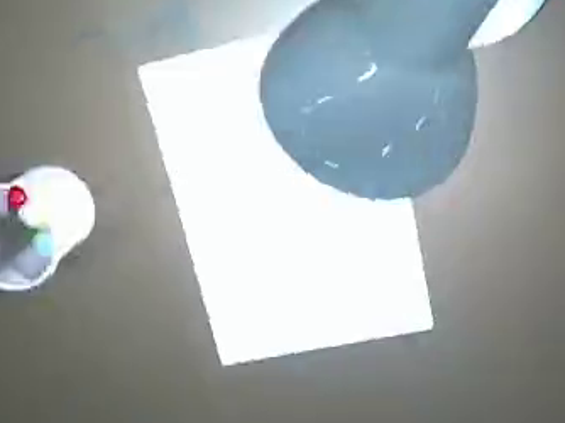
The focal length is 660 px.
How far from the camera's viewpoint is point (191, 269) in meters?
0.627

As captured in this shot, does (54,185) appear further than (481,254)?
No

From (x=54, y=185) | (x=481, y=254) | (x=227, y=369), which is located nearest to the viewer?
(x=54, y=185)

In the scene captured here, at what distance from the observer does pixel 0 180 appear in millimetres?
616

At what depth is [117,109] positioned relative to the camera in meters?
0.593

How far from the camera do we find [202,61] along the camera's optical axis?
578 millimetres

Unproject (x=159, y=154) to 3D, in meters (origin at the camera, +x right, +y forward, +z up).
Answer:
(-0.111, 0.601, 0.051)

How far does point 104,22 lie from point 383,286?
1.130 feet

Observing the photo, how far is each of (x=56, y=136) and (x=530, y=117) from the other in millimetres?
423

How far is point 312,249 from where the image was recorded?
0.614 meters

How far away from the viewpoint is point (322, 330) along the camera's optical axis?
63.4cm

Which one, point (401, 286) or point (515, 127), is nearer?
point (515, 127)

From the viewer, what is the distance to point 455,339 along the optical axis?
24.70 inches

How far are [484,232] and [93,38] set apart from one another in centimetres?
39.0

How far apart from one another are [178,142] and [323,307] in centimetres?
20.6

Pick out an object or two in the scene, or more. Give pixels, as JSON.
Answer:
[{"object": "lamp", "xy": [378, 87]}]

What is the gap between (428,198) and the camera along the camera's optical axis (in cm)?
59.5

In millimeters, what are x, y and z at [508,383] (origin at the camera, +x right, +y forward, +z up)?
(225, 636, -171)
